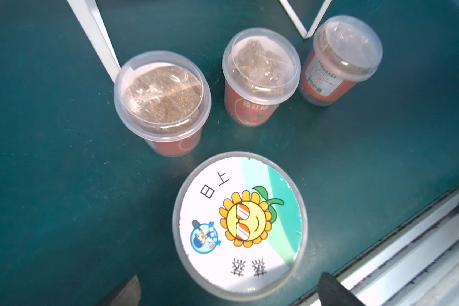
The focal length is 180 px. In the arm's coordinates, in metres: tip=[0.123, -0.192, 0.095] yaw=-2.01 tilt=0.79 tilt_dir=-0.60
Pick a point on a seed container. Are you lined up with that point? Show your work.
Seed container: pixel (239, 222)
Where the gripper would land if lowered vertically: (228, 274)
Offset right in the image ≈ 0.007 m
Offset up in the image ≈ 0.025 m
Image right, in the arm's axes = (cos(yaw), sin(yaw)) = (cos(-2.01), sin(-2.01)) = (-0.425, -0.905)
Image up, in the arm's axes = (-sin(yaw), cos(yaw)) = (0.905, -0.425)
Move = offset right × image right + offset up × image up = 0.007 × (-0.425, -0.905) + 0.025 × (0.905, -0.425) = (0.020, -0.017) m
Target = tip + move = (0.123, -0.192) + (0.020, -0.017) = (0.143, -0.209) m
Length of the move = √(0.020² + (-0.017)²) = 0.026 m
Lined up (within 0.02 m)? 0.026 ≥ 0.02, so no
